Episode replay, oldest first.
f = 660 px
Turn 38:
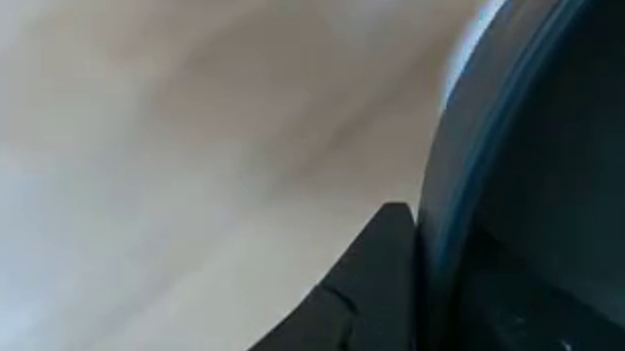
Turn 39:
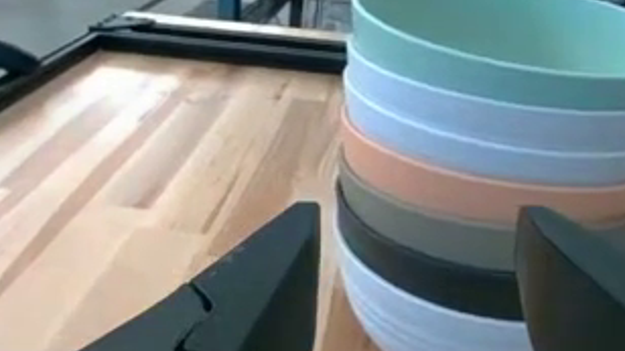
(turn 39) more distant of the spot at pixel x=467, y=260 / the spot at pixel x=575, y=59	the spot at pixel x=575, y=59
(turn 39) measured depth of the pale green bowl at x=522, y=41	0.343 meters
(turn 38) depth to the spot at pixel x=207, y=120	0.278 meters
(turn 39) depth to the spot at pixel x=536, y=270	0.096 meters
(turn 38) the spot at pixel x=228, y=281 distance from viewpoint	0.291 meters
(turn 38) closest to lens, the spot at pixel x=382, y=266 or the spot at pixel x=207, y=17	the spot at pixel x=382, y=266
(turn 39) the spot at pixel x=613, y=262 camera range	0.080 meters
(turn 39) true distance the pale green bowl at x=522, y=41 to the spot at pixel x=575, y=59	0.031 meters
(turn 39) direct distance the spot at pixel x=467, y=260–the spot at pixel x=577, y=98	0.077 meters
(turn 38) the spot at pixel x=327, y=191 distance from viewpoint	0.294 meters
